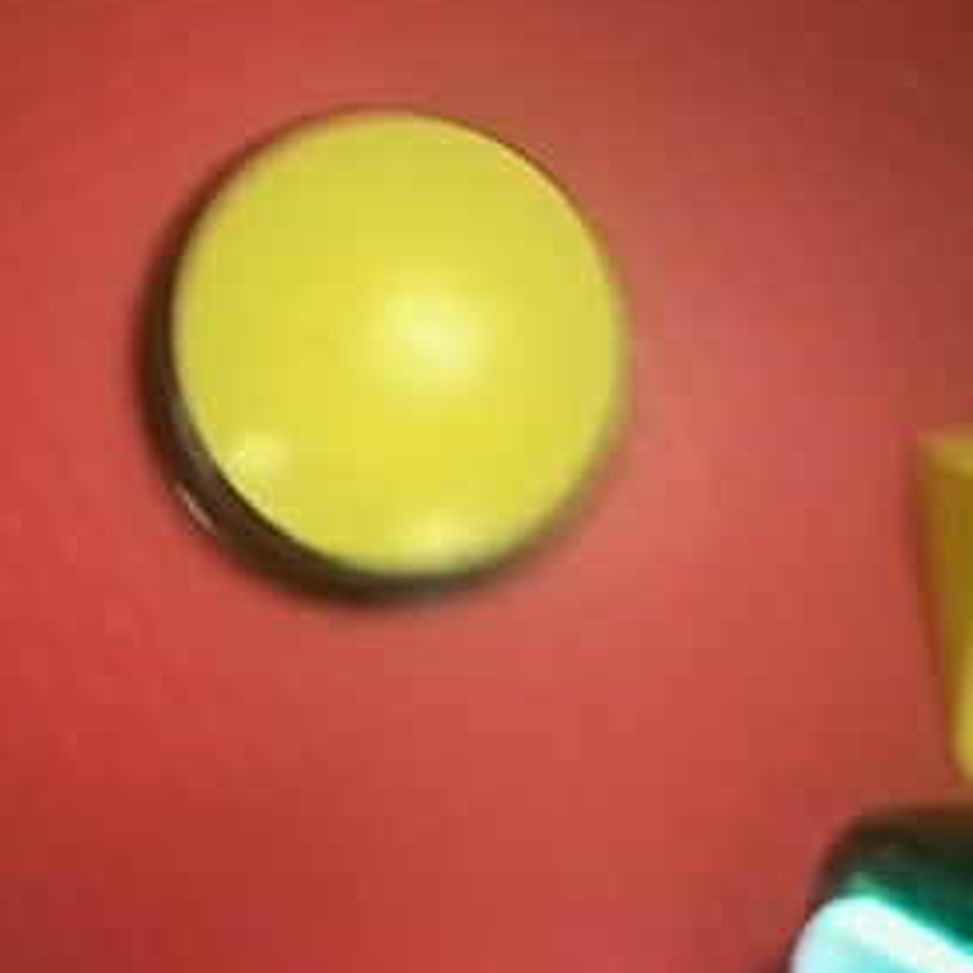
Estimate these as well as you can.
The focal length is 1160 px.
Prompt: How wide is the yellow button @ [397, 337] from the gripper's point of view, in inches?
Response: Best guess: 2.9 inches.

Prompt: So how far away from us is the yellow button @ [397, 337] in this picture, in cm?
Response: The depth is 18.1 centimetres.

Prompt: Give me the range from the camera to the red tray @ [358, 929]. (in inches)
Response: 8.6 inches.

